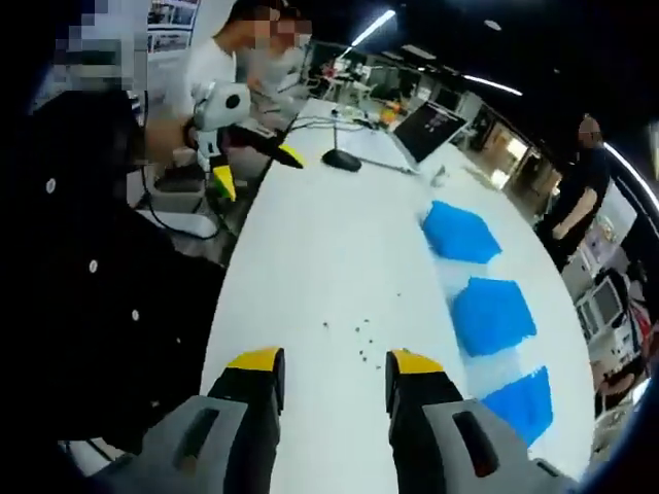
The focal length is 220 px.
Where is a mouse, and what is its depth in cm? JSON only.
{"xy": [337, 159], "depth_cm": 50.3}
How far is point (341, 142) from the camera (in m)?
0.638
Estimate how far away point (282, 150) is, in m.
0.282
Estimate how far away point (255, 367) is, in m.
0.081
